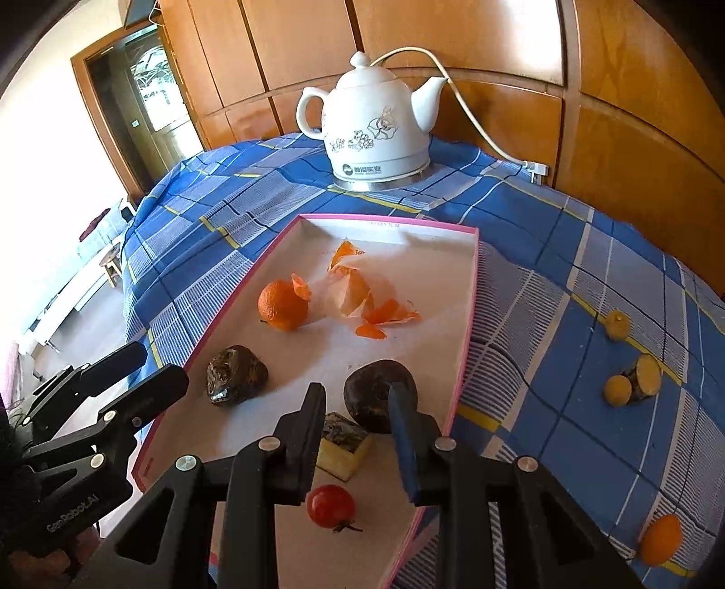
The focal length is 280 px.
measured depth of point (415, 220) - 0.240 meters
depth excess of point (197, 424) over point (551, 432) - 0.042 meters
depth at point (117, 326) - 1.214 meters
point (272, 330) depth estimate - 0.224 meters
